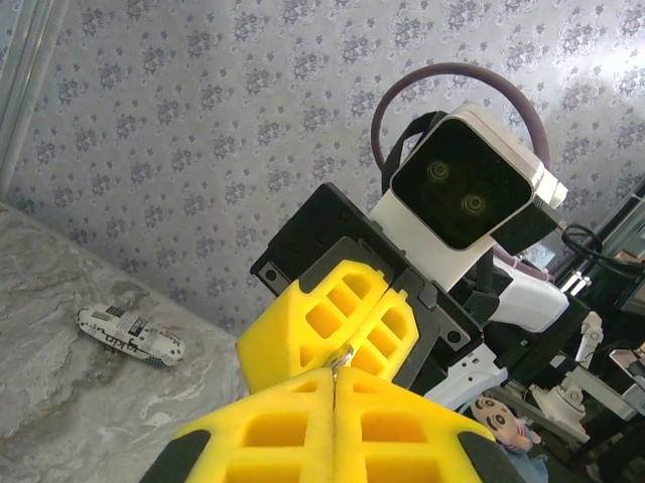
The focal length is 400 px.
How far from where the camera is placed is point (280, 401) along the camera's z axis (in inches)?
2.89

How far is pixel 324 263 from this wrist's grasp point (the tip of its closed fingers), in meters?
0.055

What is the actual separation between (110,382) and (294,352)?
53.4cm

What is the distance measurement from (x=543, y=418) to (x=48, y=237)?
1.366 meters

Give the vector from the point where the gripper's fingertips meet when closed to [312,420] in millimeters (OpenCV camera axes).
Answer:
(-4, -5, -26)

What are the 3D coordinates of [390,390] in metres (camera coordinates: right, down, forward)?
(0.012, 0.029, 0.077)

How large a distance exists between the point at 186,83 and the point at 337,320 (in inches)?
26.99

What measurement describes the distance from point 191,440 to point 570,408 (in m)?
1.491

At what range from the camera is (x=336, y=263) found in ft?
0.472

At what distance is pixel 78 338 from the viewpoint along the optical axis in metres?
0.563

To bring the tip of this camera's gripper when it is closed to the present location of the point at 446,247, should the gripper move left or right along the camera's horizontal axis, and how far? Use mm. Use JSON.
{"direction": "right", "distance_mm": 49}

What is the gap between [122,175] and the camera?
2.468ft

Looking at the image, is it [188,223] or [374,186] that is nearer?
[374,186]

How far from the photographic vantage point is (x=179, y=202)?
2.492 feet

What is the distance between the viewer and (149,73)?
68.9 cm

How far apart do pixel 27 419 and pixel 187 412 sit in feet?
0.622

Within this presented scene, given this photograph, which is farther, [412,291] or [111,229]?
[111,229]

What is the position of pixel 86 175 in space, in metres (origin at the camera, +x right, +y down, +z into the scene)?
(-0.467, -0.129, 0.758)

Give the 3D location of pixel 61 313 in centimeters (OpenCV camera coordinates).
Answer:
(-39.5, 10.6, 58.2)

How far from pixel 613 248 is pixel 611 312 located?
14.7 cm

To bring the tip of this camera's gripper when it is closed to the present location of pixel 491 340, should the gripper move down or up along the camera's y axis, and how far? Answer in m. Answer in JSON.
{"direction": "down", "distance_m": 0.086}

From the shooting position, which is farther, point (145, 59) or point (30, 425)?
point (145, 59)

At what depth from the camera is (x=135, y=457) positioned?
47.1 cm

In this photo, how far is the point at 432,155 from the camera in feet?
0.484

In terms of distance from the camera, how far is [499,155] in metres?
0.135

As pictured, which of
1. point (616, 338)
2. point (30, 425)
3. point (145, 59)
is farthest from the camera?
point (145, 59)

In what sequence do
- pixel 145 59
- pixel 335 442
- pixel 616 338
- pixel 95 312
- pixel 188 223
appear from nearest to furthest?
pixel 335 442, pixel 95 312, pixel 616 338, pixel 145 59, pixel 188 223
